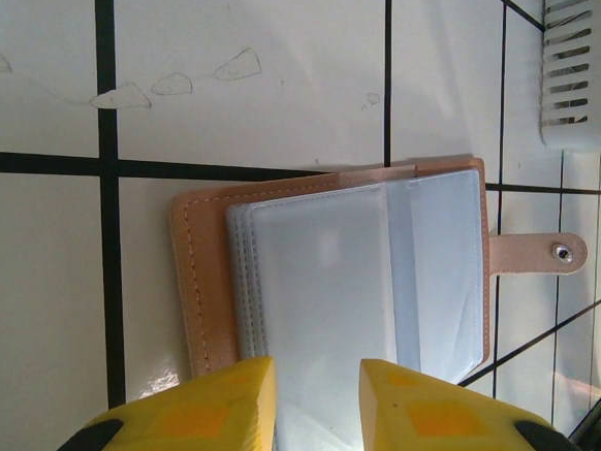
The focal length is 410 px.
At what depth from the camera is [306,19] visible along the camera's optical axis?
0.416ft

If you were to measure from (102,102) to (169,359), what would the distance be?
63 millimetres

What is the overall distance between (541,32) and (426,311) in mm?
201

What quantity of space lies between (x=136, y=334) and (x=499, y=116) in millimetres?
206

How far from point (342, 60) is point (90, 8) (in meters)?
0.078

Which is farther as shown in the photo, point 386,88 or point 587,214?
point 587,214

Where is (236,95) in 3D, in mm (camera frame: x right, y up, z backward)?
(-17, 36, -112)

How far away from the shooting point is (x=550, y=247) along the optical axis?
0.204m

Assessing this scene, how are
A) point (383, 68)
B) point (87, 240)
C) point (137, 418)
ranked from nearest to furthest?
point (137, 418) < point (87, 240) < point (383, 68)

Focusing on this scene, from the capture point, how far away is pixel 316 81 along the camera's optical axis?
0.429ft

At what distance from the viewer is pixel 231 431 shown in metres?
0.062

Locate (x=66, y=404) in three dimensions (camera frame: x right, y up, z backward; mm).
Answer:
(-51, -39, -88)

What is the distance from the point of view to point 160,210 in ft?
0.328

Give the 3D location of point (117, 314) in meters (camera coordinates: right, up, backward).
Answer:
(-0.042, -0.020, -0.094)

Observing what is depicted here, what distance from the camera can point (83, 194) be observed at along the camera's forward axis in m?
0.089

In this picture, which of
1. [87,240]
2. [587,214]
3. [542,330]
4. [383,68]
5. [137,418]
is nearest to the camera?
[137,418]

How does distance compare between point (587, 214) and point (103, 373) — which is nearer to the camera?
point (103, 373)

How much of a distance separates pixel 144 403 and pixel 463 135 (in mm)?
176

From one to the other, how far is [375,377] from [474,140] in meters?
0.156

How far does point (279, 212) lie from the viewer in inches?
4.22

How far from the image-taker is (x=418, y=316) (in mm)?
159

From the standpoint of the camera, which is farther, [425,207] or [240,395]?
[425,207]

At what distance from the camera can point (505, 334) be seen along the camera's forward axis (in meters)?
0.233
